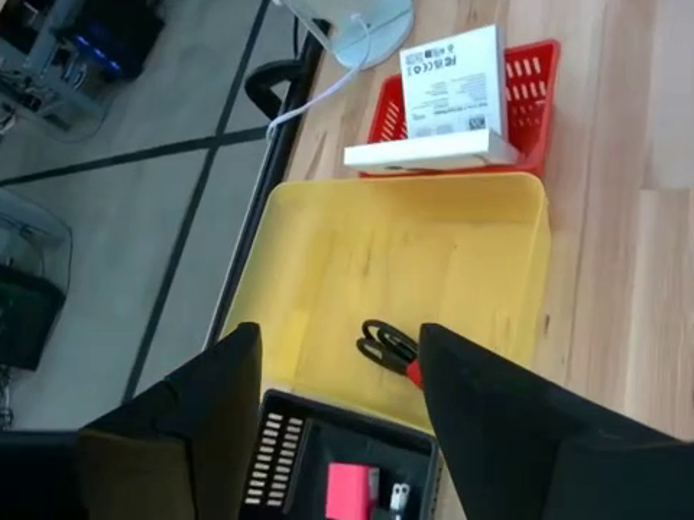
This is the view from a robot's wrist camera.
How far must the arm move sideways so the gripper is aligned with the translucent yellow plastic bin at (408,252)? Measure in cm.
8.6 centimetres right
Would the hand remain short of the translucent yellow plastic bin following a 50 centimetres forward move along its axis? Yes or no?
no
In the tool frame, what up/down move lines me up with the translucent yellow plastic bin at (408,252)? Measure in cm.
7.9 centimetres down
